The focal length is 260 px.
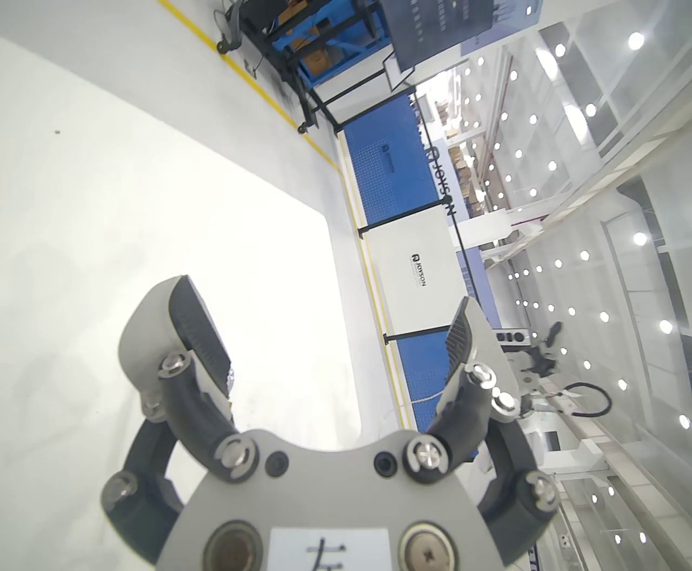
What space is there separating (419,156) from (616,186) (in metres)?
5.636

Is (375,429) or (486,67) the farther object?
(486,67)

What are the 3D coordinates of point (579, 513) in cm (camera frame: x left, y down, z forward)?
(-543.2, 508.9, 506.3)

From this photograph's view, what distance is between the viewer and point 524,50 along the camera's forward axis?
5.516 meters

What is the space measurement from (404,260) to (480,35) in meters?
2.333

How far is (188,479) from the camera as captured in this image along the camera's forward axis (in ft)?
0.844

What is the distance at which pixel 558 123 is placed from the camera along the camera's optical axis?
542.8 centimetres

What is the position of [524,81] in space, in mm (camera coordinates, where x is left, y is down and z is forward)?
(-4573, -4968, 5866)

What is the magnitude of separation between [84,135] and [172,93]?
1.295 m

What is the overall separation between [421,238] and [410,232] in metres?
0.150

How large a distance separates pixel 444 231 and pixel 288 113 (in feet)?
6.357

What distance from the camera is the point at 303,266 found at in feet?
1.826

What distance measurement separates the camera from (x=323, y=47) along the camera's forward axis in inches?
87.66

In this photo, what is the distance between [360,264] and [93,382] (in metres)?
2.881

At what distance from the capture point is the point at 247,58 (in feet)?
5.862

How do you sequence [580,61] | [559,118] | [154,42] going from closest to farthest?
[154,42] → [580,61] → [559,118]

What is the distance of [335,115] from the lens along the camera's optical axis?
2926 millimetres

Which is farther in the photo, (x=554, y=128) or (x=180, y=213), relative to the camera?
(x=554, y=128)

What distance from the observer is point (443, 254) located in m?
2.856

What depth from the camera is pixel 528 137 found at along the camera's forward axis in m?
6.380

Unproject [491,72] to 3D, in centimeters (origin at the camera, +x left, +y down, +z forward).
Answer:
(-400.6, -551.9, 630.5)

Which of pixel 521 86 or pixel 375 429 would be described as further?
pixel 521 86

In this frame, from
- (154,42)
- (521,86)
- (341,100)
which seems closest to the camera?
(154,42)
